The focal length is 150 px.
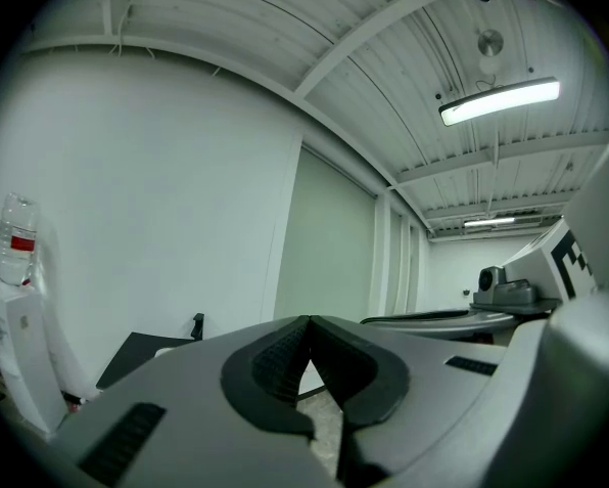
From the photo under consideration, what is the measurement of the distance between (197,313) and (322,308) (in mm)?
1196

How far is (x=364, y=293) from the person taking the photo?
2.079 m

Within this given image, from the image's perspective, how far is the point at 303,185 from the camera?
1.518 metres

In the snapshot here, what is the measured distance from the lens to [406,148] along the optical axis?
1.641 meters

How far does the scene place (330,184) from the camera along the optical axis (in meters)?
1.764

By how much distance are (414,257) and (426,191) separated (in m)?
1.658

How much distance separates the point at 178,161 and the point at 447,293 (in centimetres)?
622.8

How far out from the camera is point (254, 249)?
1027 millimetres

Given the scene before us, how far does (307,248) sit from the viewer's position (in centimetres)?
149.7

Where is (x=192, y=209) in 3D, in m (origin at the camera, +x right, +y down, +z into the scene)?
(-0.673, -0.207, 0.802)

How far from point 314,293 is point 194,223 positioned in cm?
120.5

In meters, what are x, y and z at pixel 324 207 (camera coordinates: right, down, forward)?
(0.221, -0.410, 1.677)

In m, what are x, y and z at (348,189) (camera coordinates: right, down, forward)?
(0.605, -0.741, 1.988)

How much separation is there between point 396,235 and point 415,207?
0.762 m

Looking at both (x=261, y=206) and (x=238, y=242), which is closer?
(x=238, y=242)

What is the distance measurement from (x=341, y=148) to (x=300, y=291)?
1.710m

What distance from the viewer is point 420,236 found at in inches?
135.82

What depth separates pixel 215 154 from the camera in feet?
2.880

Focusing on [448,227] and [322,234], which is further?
[448,227]

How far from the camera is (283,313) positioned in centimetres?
129.2

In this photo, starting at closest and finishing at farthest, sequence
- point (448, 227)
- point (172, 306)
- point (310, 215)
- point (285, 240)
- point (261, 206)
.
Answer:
point (172, 306) → point (261, 206) → point (285, 240) → point (310, 215) → point (448, 227)

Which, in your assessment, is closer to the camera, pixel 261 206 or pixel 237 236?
pixel 237 236

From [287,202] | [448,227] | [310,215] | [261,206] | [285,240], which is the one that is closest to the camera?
[261,206]
